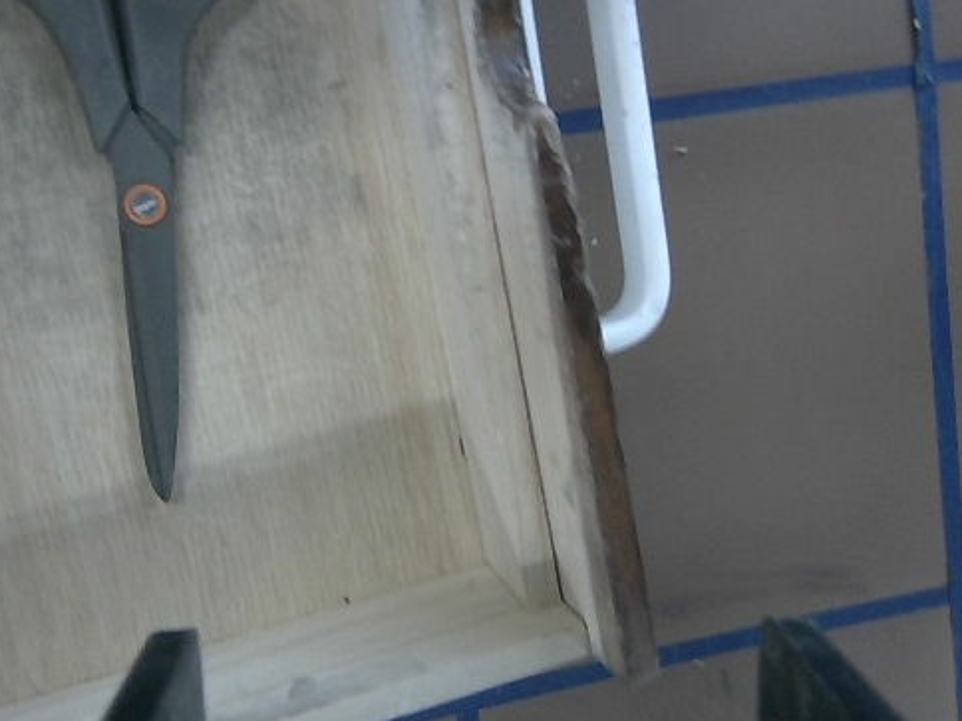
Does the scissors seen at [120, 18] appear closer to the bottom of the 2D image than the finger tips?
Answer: No.
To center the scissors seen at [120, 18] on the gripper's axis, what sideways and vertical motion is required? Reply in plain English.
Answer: To face the scissors seen at [120, 18] head-on, the hand should translate 8.4cm to the left and 12.4cm up.
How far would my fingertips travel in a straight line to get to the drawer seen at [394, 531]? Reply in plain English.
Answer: From the fingertips, the distance to the drawer seen at [394, 531] comes to 10.8cm.
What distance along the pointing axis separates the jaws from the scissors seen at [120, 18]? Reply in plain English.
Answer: Along the gripper's pointing direction, the scissors seen at [120, 18] lies ahead of the fingertips by 8.4cm.
